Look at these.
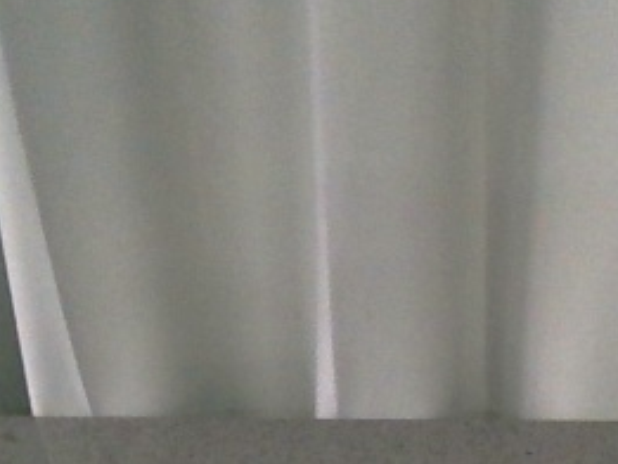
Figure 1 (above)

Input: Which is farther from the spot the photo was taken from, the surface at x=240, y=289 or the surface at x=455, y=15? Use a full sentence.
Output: Ranking the surface at x=240, y=289 and the surface at x=455, y=15 by depth, the farther comes out as the surface at x=240, y=289.
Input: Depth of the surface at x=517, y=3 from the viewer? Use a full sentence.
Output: The camera sees the surface at x=517, y=3 at a depth of 21.4 inches.
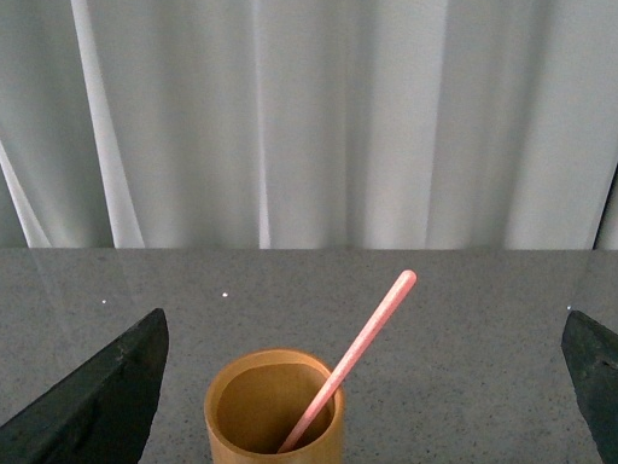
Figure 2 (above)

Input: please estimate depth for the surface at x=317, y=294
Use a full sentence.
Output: The distance between the camera and the surface at x=317, y=294 comes out to 23.1 inches.
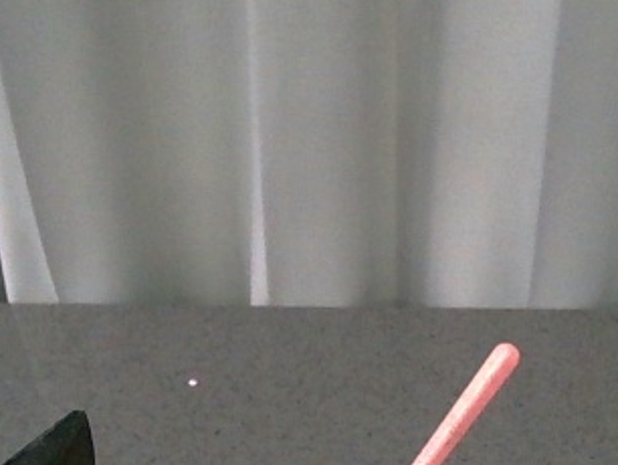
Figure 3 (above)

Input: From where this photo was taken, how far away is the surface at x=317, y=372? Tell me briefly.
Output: The depth of the surface at x=317, y=372 is 23.1 inches.
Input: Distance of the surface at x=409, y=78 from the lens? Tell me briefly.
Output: The depth of the surface at x=409, y=78 is 23.0 inches.
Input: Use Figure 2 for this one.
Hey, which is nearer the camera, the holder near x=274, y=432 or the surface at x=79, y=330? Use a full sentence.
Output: Checking the holder near x=274, y=432 against the surface at x=79, y=330, the one with less depth is the holder near x=274, y=432.
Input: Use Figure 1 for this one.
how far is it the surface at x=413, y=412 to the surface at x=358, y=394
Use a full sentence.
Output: A string stretched from the surface at x=413, y=412 to the surface at x=358, y=394 would measure 1.7 inches.
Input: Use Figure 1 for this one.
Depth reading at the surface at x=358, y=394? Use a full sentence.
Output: The surface at x=358, y=394 has a depth from the camera of 25.9 inches.
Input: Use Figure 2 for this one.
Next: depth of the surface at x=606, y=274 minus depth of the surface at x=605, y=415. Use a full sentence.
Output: The front-to-back separation from the surface at x=605, y=415 back to the surface at x=606, y=274 is 20.5 inches.
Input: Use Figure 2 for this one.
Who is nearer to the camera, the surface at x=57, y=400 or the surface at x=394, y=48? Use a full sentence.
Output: Between the surface at x=57, y=400 and the surface at x=394, y=48, the one closer to the camera is the surface at x=57, y=400.
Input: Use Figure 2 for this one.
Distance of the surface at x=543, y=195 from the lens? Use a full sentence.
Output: Measured from the camera, the surface at x=543, y=195 is 24.3 inches away.
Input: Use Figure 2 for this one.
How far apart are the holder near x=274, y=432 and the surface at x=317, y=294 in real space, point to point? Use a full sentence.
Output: The surface at x=317, y=294 lies at a distance from the holder near x=274, y=432 of about 10.2 inches.
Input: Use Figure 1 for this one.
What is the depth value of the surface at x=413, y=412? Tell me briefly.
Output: The surface at x=413, y=412 sits 26.0 inches from the camera.
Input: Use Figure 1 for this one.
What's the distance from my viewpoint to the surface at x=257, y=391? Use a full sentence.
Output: The distance from the camera to the surface at x=257, y=391 is 27.8 inches.
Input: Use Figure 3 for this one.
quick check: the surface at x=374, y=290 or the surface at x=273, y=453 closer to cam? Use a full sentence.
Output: Between the surface at x=374, y=290 and the surface at x=273, y=453, the lens is nearest to the surface at x=273, y=453.
